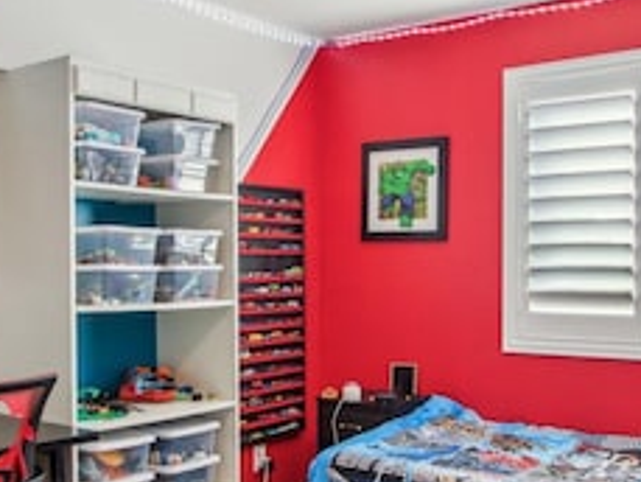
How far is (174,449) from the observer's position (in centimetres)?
341

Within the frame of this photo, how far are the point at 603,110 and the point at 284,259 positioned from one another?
1754mm

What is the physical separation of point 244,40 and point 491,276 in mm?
1720

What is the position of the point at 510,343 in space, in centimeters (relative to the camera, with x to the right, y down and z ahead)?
(92, 50, 409)

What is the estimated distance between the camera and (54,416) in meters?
3.08

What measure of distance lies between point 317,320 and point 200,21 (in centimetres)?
169

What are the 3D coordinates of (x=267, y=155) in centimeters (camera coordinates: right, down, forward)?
(-27, -44, 454)

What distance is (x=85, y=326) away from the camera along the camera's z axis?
3544mm

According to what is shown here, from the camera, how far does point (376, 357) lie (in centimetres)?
457

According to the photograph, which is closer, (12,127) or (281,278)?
(12,127)

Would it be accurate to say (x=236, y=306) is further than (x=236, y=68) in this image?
No

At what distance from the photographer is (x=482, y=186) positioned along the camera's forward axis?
4.23 meters

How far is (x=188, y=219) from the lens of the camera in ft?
12.4

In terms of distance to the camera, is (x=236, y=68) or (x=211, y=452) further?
(x=236, y=68)

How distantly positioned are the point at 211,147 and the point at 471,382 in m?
1.74

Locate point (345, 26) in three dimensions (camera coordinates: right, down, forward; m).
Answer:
(0.14, -1.12, 4.58)

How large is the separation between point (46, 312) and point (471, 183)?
217cm

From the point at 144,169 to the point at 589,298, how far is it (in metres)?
2.04

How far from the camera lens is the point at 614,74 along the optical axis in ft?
12.6

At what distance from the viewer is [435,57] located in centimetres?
445

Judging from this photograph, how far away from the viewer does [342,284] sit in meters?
4.71
